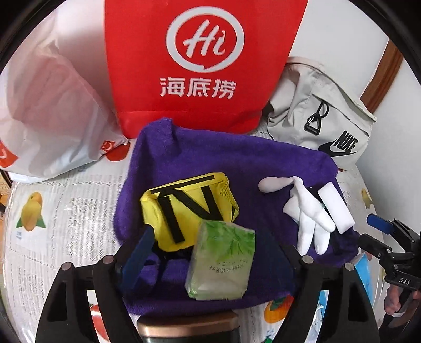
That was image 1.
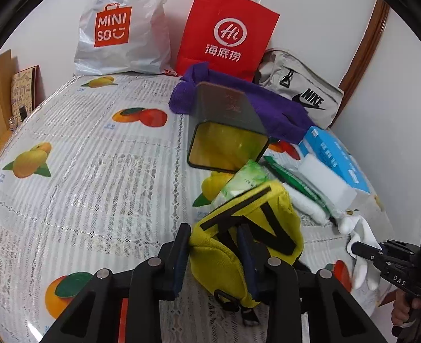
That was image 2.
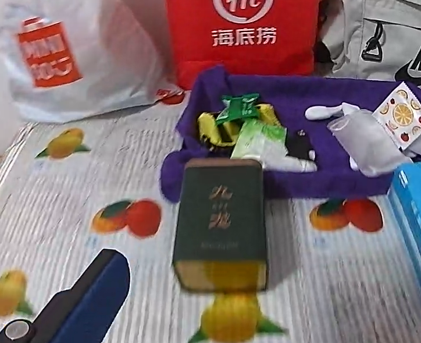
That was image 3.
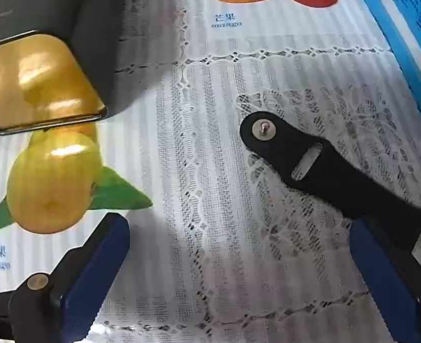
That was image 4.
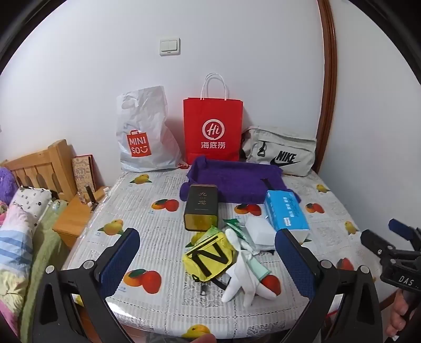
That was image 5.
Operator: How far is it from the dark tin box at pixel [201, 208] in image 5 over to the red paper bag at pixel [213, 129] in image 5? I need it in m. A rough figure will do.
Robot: 0.35
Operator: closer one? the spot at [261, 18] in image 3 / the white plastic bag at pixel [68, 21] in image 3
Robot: white plastic bag at pixel [68, 21] in image 3
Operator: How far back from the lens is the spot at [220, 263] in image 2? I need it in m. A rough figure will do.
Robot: 0.10
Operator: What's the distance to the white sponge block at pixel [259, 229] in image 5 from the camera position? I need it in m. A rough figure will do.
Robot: 0.32
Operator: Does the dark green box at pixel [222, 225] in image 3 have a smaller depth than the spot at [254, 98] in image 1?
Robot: no
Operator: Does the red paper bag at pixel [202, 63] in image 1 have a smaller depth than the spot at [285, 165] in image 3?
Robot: yes
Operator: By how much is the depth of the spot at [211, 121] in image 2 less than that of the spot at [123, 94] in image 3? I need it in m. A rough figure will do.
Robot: 0.35
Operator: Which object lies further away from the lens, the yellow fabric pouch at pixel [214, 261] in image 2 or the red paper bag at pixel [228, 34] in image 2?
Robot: red paper bag
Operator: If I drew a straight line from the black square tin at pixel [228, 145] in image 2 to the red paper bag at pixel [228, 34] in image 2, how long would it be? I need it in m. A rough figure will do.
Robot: 0.37
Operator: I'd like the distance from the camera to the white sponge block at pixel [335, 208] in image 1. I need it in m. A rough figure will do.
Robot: 0.18
